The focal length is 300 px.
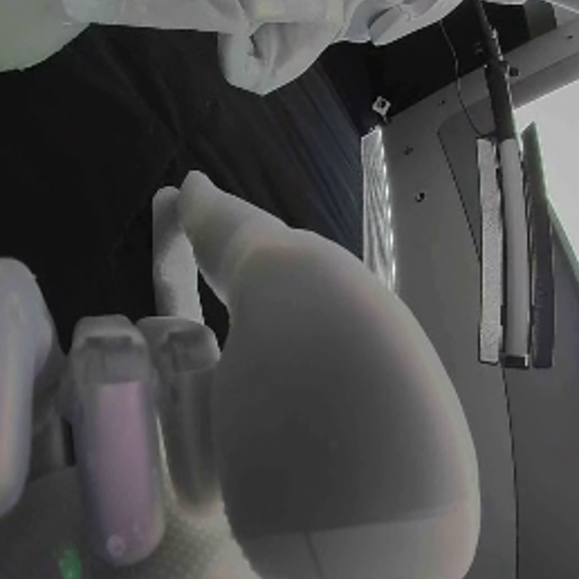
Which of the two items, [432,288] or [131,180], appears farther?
[432,288]

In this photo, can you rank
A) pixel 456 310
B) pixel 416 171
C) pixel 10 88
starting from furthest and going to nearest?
pixel 416 171
pixel 456 310
pixel 10 88

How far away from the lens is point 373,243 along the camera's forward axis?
207.3 cm

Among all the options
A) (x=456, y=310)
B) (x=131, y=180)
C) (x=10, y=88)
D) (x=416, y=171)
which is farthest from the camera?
(x=416, y=171)

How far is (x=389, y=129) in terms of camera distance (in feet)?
8.718

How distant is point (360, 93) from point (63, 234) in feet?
8.960

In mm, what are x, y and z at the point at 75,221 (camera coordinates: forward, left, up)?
(542, 462, 123)

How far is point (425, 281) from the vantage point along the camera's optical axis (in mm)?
1679

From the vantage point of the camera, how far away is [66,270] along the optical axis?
0.511m

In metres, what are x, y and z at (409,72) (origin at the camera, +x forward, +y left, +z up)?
(2.386, -1.129, 1.528)

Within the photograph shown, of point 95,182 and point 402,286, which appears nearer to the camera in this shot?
point 95,182

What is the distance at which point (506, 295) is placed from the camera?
0.475 meters

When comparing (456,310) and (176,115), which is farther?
(456,310)

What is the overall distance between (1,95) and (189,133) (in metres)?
0.566

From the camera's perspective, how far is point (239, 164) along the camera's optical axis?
107.0 cm

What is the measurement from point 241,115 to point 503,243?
39.62 inches

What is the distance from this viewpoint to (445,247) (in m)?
1.685

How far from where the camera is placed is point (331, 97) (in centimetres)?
227.0

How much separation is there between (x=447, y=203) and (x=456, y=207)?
0.077 m

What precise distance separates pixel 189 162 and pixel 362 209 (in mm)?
1652

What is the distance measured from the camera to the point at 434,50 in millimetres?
2170

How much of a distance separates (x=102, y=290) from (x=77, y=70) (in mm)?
477

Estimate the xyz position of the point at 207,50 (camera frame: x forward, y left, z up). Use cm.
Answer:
(103.3, 29.9, 77.0)
